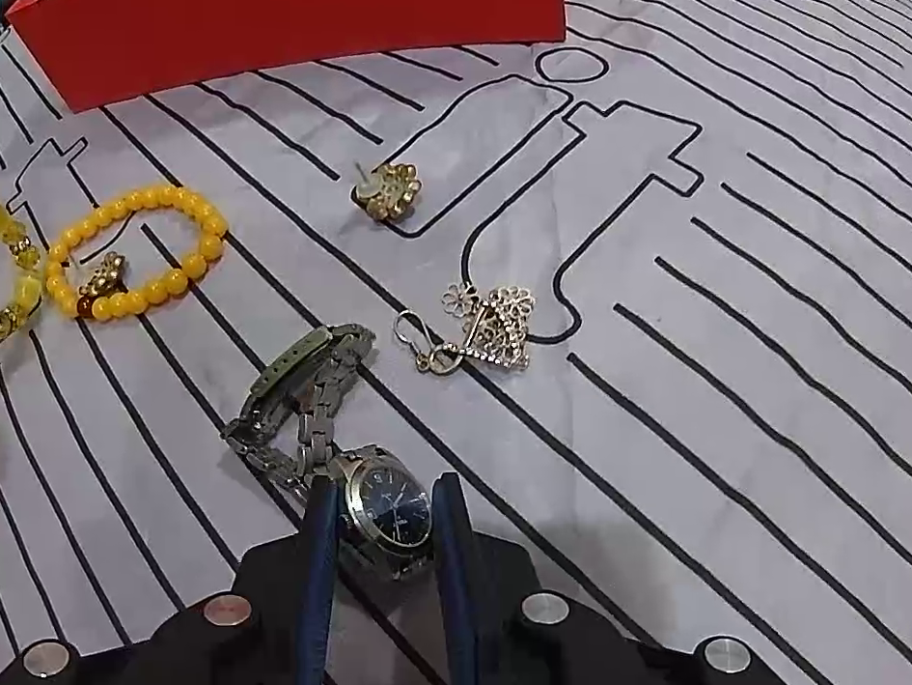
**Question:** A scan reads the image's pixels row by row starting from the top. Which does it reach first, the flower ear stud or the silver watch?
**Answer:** the flower ear stud

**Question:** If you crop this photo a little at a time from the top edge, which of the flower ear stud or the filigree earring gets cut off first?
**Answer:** the flower ear stud

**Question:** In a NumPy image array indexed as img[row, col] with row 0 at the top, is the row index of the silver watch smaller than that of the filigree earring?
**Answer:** no

